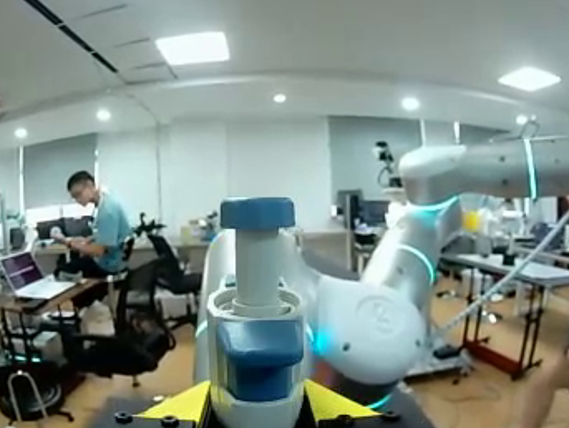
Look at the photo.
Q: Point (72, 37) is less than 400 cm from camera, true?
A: yep
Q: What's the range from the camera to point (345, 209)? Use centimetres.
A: 530.9 cm
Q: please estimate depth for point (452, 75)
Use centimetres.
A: 361.5 cm
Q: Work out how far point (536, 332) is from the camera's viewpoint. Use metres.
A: 1.912 m
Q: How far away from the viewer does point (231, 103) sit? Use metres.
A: 4.582 m
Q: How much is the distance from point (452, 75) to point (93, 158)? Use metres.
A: 5.312 m
